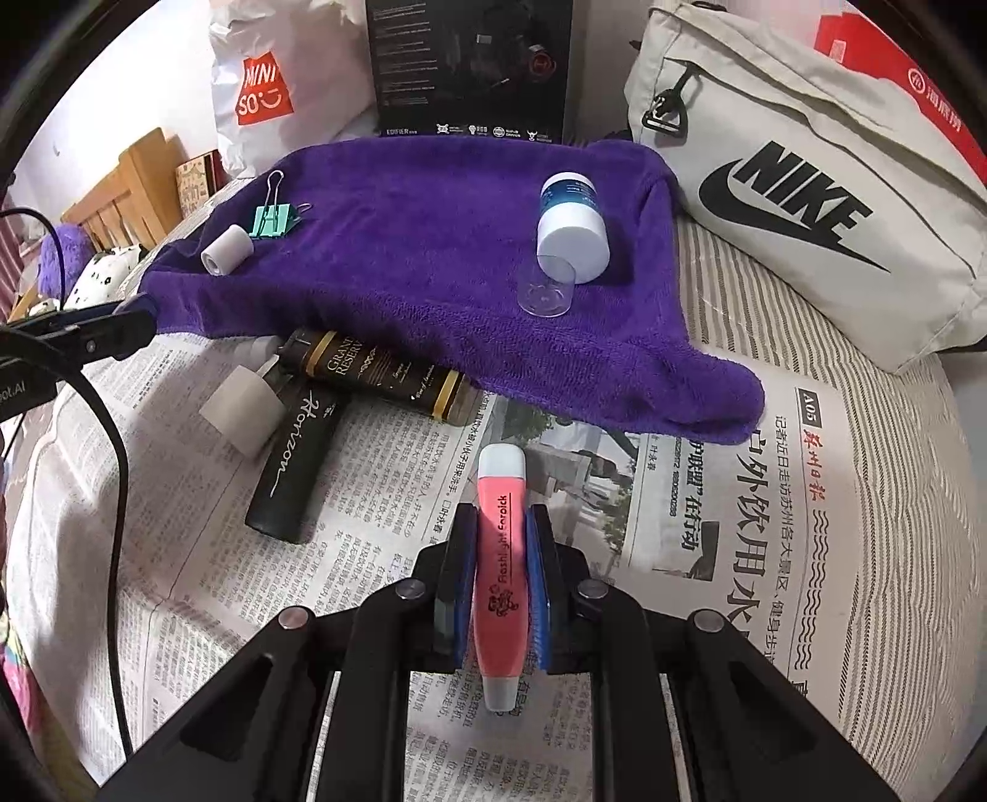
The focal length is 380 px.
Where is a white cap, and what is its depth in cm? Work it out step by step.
Pixel: (502, 462)
Edge pixels: (479, 460), (524, 461)
Size in the image = sqrt((524 - 479)**2 + (461 - 460)**2) = 45 px
Physical size ~ 1.5 cm
Distance = focal length * physical size / size in the image = 380 * 1.5 / 45 = 12.7 cm
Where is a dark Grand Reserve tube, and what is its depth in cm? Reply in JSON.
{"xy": [383, 377], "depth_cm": 14.0}
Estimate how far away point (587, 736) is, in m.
0.084
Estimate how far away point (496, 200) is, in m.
0.234
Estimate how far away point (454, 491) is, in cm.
13.3
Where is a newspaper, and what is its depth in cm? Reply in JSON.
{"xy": [401, 494], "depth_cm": 13.1}
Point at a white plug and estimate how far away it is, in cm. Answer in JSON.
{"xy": [241, 411], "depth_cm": 12.4}
